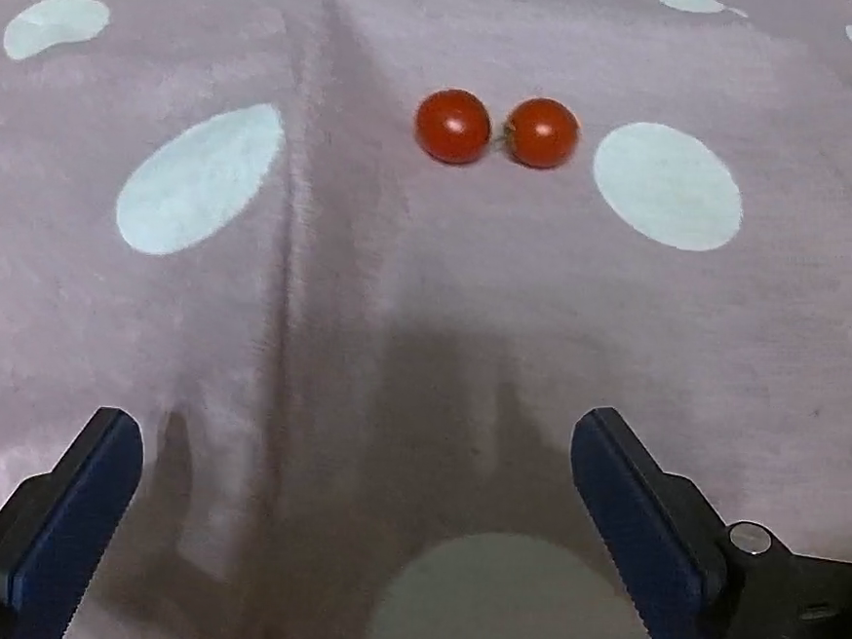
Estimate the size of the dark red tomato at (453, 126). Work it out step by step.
Actual size ≈ 2.9 cm
Opposite edges: (415, 126), (490, 126)
Apparent size = 490 − 415 = 75 px
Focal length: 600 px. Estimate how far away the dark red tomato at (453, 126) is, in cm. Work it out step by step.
Distance from the camera = focal length × actual size / apparent size = 600 × 2.9 / 75 = 23.2 cm
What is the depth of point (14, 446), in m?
0.14
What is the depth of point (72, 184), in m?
0.22
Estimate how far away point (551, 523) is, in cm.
14.1
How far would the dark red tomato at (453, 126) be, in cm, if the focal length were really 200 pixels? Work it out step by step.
Distance from the camera = focal length × actual size / apparent size = 200 × 2.9 / 75 = 7.7 cm
